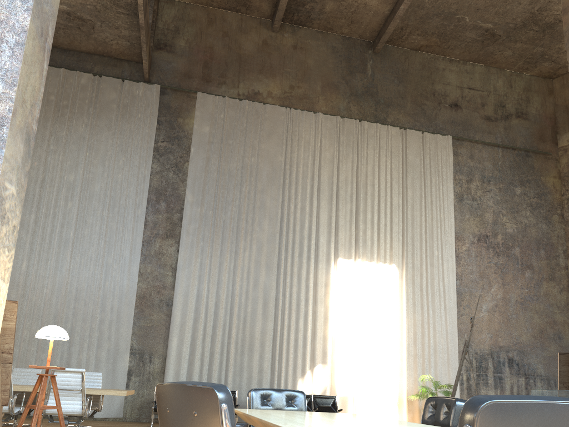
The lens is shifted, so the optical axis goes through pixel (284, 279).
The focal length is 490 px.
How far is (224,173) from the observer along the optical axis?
1297 cm

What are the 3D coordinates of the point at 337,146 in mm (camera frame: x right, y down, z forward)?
(1496, -3788, 13908)

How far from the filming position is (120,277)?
11837 mm

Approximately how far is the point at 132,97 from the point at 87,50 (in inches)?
67.7

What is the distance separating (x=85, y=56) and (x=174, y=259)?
598 cm

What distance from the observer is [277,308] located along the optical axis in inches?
492

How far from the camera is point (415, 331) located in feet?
43.4

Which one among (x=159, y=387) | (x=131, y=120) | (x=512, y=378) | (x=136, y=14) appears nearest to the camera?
(x=159, y=387)

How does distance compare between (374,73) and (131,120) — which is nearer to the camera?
(131,120)

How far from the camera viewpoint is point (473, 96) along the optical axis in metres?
15.6

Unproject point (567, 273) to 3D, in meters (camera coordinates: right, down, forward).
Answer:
(8.66, -0.18, 14.97)

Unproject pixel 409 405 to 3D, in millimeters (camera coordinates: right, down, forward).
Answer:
(3276, 3307, 12822)

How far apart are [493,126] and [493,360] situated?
7366 millimetres

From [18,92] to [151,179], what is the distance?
908cm

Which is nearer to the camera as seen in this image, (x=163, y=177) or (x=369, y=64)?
(x=163, y=177)

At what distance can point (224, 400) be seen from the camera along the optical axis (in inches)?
83.7

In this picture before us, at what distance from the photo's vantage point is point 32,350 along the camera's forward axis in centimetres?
1104

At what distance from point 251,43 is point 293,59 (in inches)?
51.1

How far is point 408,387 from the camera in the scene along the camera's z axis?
1291 centimetres

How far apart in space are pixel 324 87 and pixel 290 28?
2078 millimetres

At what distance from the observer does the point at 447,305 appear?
13617 mm

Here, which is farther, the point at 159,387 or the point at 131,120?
the point at 131,120

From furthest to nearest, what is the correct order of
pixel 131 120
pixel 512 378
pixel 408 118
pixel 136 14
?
pixel 408 118 > pixel 512 378 > pixel 131 120 > pixel 136 14
